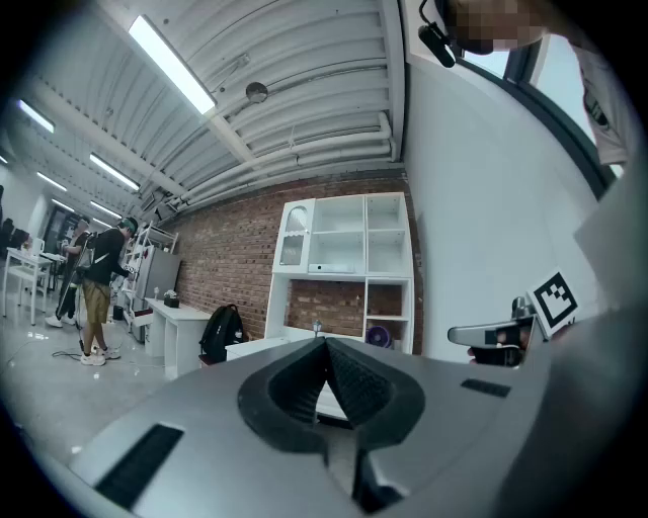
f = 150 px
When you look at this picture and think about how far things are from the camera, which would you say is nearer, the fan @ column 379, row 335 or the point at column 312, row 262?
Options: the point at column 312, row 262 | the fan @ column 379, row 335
the fan @ column 379, row 335
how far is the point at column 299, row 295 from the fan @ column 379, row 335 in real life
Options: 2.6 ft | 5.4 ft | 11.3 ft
2.6 ft
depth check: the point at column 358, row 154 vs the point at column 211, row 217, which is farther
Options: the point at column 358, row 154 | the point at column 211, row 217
the point at column 211, row 217
